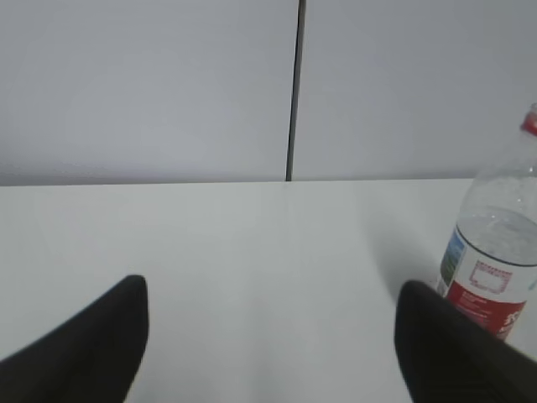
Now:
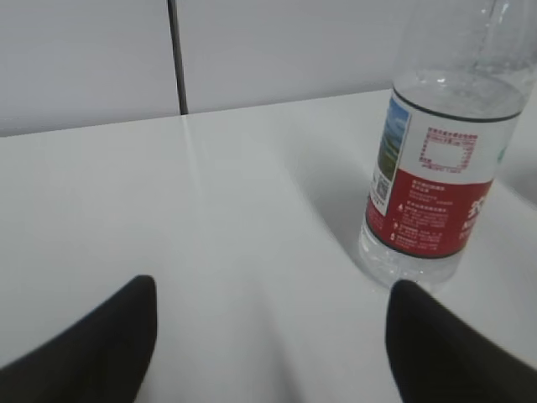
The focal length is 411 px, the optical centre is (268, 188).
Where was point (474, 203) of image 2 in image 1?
[509, 315]
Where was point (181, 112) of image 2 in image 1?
[286, 177]
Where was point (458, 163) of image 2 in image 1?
[497, 287]
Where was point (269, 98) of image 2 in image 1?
[359, 171]
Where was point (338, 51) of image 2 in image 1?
[424, 140]
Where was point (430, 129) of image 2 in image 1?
[478, 261]
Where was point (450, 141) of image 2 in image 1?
[492, 273]
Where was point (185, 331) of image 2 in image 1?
[284, 364]
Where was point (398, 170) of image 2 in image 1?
[453, 281]
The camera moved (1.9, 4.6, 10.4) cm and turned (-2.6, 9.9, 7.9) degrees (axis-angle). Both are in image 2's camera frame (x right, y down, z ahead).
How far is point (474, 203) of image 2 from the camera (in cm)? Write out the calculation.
Same point in image 1: (509, 315)
Lens distortion: small
Corrected for the turn = (509, 315) rotated by (2.6, -9.9, -7.9) degrees = (432, 259)
Parallax in y = 259 - 203 = 56 px
Pixels from centre = 259 - 188 = 71 px
Depth = (focal length * move down - pixels from centre * move ahead) / parallax = (411 * 4.6 - 71 * 10.4) / 56 = (1890.6 - 738.4) / 56 = 1152.2 / 56 = 20.6 cm
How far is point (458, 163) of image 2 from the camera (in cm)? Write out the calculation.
Same point in image 1: (497, 287)
Lens distortion: small
Corrected for the turn = (497, 287) rotated by (2.6, -9.9, -7.9) degrees = (419, 236)
Parallax in y = 236 - 163 = 73 px
Pixels from centre = 236 - 188 = 48 px
Depth = (focal length * move down - pixels from centre * move ahead) / parallax = (411 * 4.6 - 48 * 10.4) / 73 = (1890.6 - 499.2) / 73 = 1391.4 / 73 = 19.1 cm
